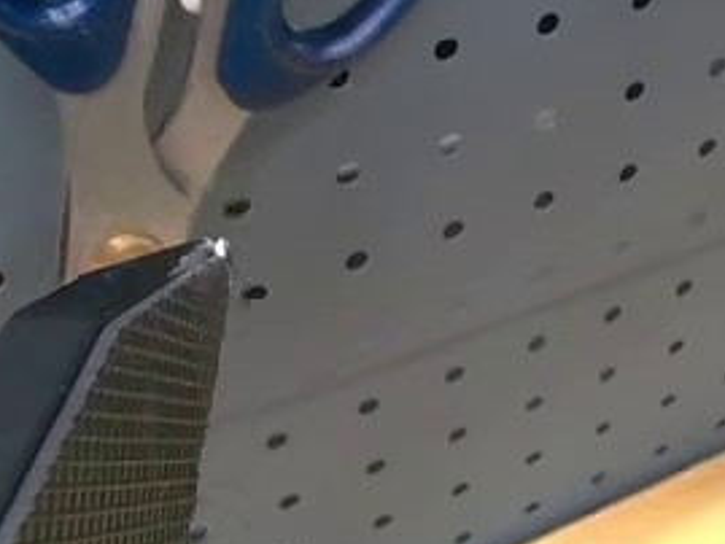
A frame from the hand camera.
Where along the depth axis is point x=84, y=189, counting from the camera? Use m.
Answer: 0.178 m
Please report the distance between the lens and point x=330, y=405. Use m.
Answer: 0.258 m
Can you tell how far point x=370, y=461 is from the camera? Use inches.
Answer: 10.9 in
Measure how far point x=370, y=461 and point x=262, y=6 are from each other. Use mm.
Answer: 155 mm
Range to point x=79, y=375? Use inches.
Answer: 3.0 in
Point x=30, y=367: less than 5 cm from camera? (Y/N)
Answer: N
